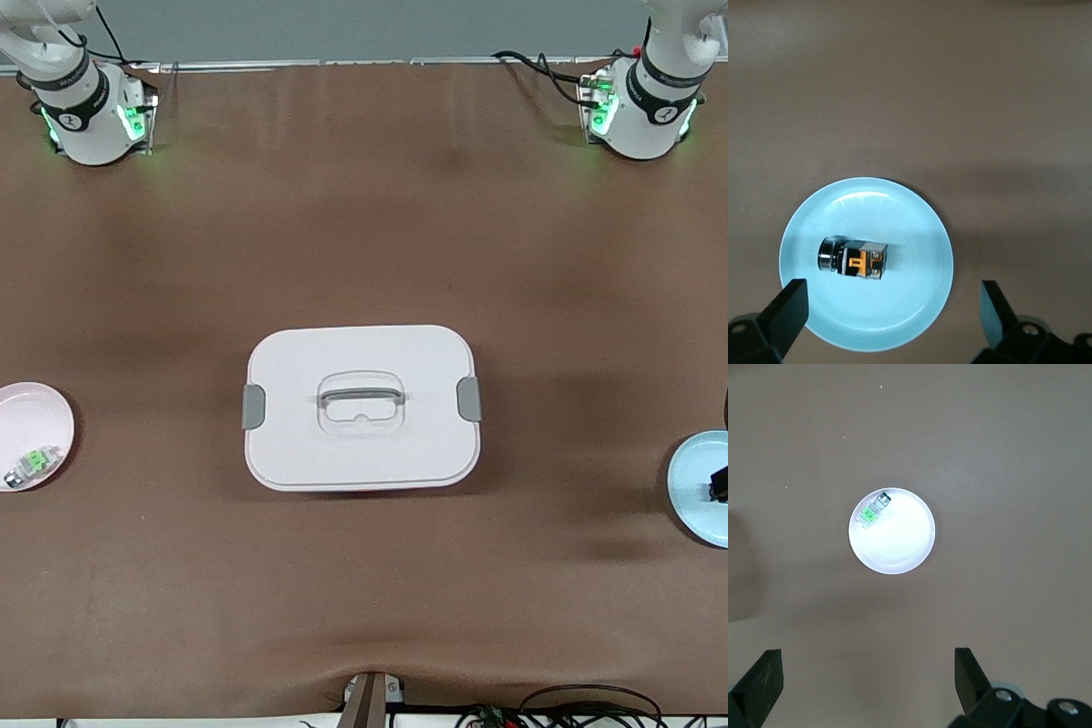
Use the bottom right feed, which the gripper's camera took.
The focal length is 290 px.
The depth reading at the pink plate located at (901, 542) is 0.64 m.
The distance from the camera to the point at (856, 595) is 0.66 m.
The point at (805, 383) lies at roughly 0.60 m from the camera.
